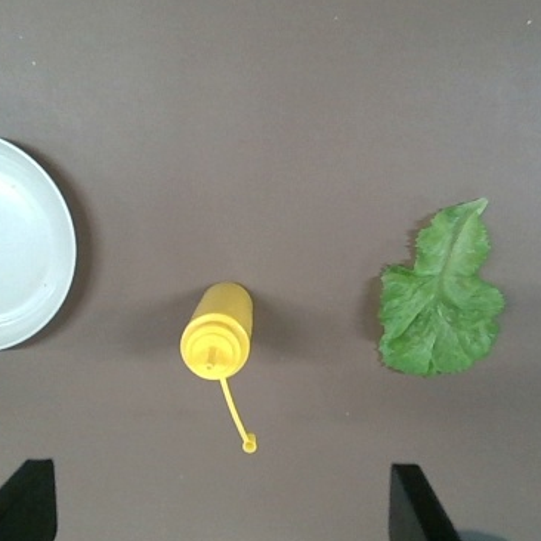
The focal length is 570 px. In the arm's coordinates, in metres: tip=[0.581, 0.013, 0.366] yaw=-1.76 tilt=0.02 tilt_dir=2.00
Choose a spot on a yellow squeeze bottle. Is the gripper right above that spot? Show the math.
Yellow squeeze bottle: at (218, 336)
Going straight down, the gripper lands at: (256, 281)
Error right in the image ≈ -0.023 m
Error up in the image ≈ -0.014 m
Image right, in the arm's axes = (cos(yaw), sin(yaw)) = (cos(-1.76), sin(-1.76)) = (-0.188, -0.982)
Image up, in the arm's axes = (-sin(yaw), cos(yaw)) = (0.982, -0.188)
Move = error right * image right + error up * image up = -0.023 * (-0.188, -0.982) + (-0.014) * (0.982, -0.188) = (-0.009, 0.025) m
New position = tip + move = (0.581, 0.013) + (-0.009, 0.025) = (0.572, 0.038) m
Distance to move = sqrt((-0.009)^2 + 0.025^2) = 0.027 m
Lined up (within 0.02 m)? 0.027 >= 0.02, so no
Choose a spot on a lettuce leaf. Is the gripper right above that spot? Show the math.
Lettuce leaf: at (441, 311)
Going straight down, the gripper lands at: (256, 281)
Error right in the image ≈ 0.167 m
Error up in the image ≈ -0.028 m
Image right, in the arm's axes = (cos(yaw), sin(yaw)) = (cos(-1.76), sin(-1.76)) = (-0.188, -0.982)
Image up, in the arm's axes = (-sin(yaw), cos(yaw)) = (0.982, -0.188)
Move = error right * image right + error up * image up = 0.167 * (-0.188, -0.982) + (-0.028) * (0.982, -0.188) = (-0.059, -0.159) m
New position = tip + move = (0.581, 0.013) + (-0.059, -0.159) = (0.522, -0.146) m
Distance to move = sqrt((-0.059)^2 + (-0.159)^2) = 0.170 m
Lined up (within 0.02 m)? 0.170 >= 0.02, so no
